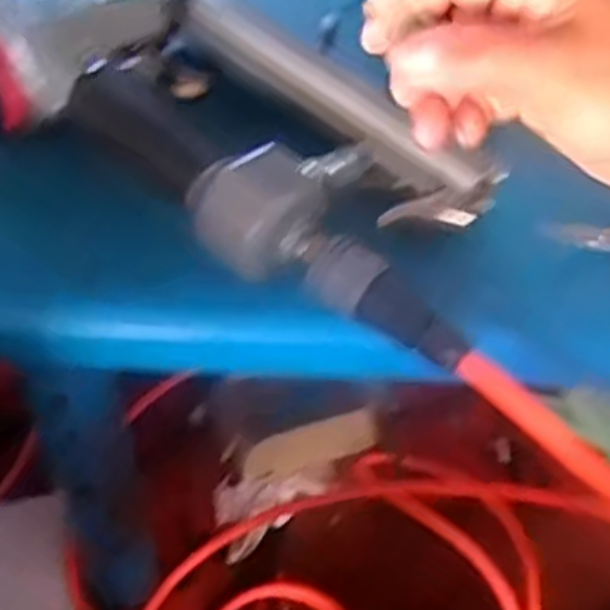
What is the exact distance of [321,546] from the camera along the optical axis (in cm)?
84.5

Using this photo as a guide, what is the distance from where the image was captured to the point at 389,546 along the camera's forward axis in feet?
2.78

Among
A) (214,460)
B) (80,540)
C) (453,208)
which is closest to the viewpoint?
(453,208)

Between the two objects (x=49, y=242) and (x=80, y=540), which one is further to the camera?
(x=80, y=540)

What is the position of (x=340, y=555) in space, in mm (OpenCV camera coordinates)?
(33, 232, 845)

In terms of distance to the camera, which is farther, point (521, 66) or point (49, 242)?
point (49, 242)

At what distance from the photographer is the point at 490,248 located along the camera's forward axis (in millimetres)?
433

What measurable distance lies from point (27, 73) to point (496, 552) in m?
0.58

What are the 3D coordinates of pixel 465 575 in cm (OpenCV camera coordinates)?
(14.8, 25.0, 84.2)

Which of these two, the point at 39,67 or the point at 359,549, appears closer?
the point at 39,67

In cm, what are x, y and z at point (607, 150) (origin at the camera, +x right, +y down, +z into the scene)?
(9.9, -5.0, 30.2)

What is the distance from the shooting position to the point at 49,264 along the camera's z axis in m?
0.42

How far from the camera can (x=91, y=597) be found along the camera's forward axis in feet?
2.48

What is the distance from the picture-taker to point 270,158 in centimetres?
38.9

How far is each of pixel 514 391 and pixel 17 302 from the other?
0.22 metres

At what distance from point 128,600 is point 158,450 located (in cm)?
13.8

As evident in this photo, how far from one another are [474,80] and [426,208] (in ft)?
0.41

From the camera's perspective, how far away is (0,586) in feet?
2.55

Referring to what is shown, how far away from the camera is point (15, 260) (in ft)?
1.37

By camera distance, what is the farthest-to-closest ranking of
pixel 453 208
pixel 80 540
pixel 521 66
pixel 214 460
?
pixel 214 460, pixel 80 540, pixel 453 208, pixel 521 66

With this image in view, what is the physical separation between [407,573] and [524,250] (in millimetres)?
496

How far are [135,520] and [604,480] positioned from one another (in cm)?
57.3

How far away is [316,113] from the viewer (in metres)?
0.46
